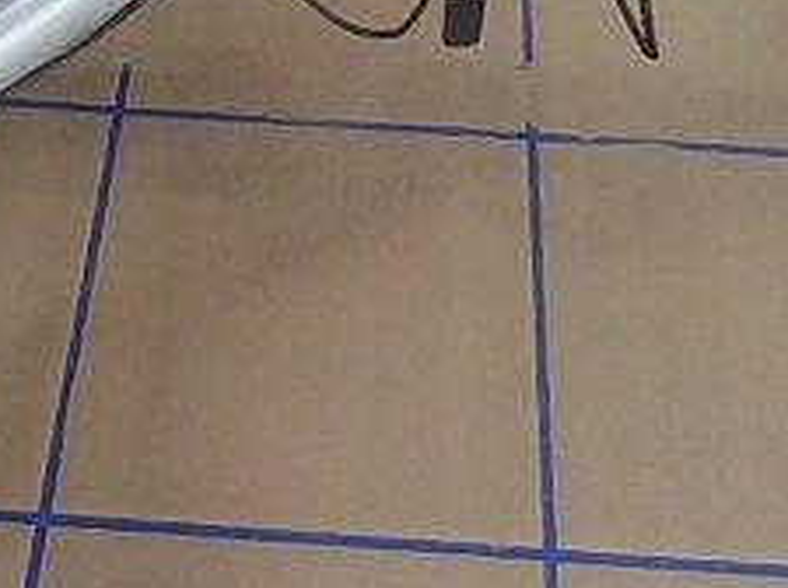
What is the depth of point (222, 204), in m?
1.192
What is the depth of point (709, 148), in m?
1.230
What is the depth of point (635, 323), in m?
1.123
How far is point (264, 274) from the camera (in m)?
1.148
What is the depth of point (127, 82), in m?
1.271
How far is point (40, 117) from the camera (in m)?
1.253
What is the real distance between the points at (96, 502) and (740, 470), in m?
0.520
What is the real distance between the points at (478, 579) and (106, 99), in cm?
56.6
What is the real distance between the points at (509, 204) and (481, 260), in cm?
6.6
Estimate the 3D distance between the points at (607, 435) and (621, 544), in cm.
9.0
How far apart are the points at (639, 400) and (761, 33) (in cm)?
44.3
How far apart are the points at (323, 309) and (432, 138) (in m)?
0.214
